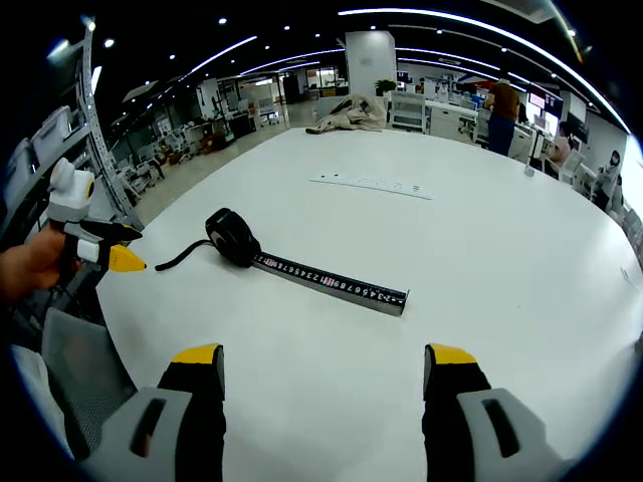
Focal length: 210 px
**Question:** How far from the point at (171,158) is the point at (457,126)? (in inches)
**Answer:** 225.7

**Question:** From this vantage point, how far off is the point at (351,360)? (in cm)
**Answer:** 21.1

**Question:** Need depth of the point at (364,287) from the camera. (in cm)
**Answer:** 26.3

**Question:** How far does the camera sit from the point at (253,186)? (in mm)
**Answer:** 545

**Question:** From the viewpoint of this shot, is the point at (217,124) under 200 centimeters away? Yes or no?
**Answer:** No.

